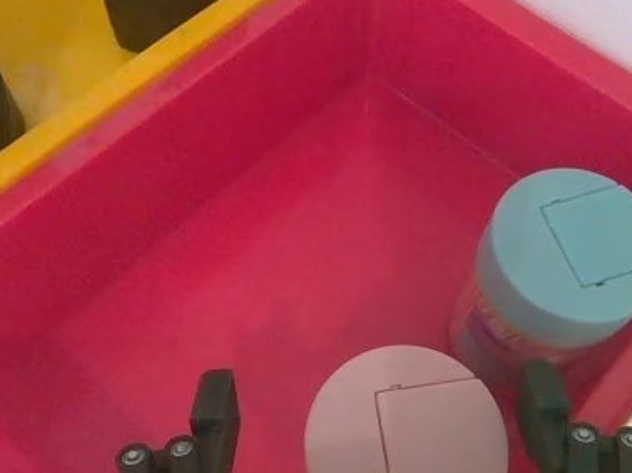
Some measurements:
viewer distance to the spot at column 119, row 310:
0.258 m
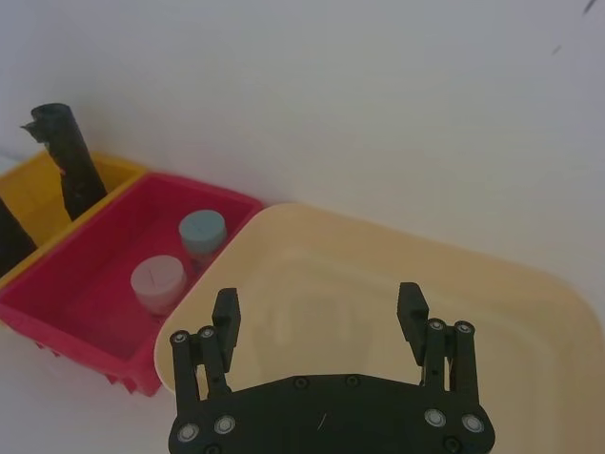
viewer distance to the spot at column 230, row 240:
0.414 m
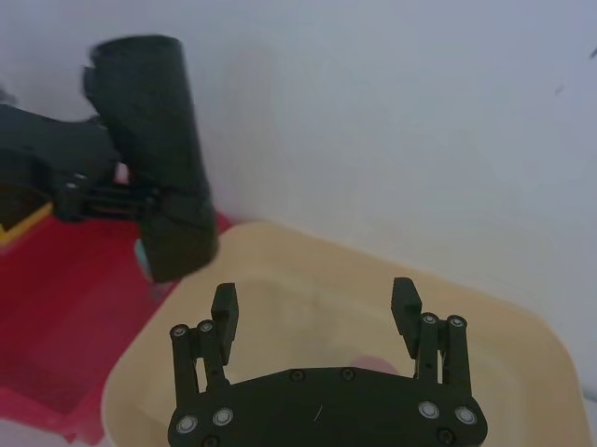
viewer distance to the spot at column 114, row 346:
0.359 m
